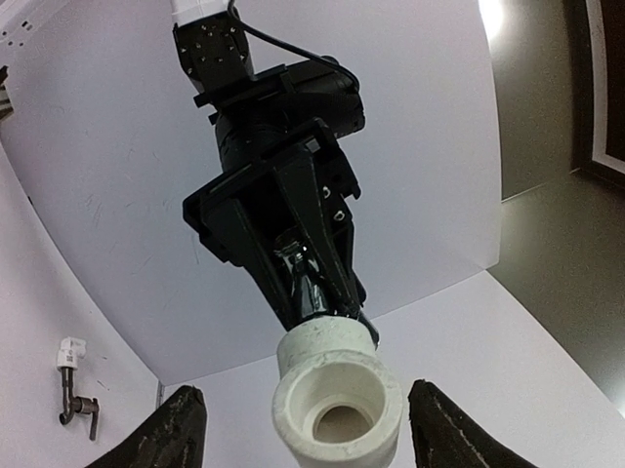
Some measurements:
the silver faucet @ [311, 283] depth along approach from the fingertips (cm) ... 6.1
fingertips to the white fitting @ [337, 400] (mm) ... 9
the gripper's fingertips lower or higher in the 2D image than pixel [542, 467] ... higher
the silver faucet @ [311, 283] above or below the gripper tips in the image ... above
